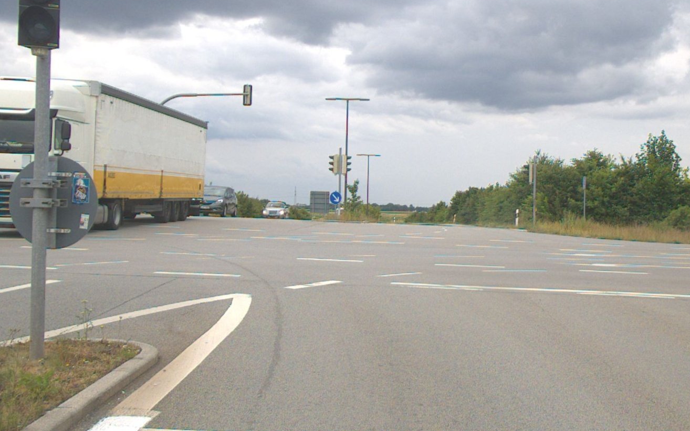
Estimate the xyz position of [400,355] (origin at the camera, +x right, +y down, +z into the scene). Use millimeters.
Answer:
(528, 1258, 8018)

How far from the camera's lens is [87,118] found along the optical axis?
23498 mm

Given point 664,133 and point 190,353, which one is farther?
point 664,133

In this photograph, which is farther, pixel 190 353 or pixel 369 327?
pixel 369 327

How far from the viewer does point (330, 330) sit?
30.5 ft

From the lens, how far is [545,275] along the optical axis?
15.9 meters

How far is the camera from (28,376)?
19.4ft

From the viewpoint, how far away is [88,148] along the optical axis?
23643mm

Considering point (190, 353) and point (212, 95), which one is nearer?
point (190, 353)

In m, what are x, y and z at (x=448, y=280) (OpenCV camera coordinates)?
(1.80, 1.07, 14.70)

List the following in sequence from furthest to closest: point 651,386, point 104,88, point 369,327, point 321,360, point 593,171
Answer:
point 593,171 > point 104,88 > point 369,327 > point 321,360 > point 651,386

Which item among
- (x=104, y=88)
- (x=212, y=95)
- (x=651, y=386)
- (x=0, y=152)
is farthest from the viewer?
(x=212, y=95)

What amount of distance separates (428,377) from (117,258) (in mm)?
11030

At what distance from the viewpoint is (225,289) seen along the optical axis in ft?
41.0

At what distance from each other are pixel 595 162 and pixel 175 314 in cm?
3979

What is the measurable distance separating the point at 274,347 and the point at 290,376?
3.58ft

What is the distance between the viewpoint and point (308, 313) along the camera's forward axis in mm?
10378

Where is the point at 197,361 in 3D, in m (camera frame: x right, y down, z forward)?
(-1.28, 1.22, 7.54)

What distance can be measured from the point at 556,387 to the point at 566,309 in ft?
15.7

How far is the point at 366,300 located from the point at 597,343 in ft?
12.9

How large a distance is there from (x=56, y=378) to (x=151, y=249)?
13502mm

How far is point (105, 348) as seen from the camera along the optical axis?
7.52 meters

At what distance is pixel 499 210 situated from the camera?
58149 mm
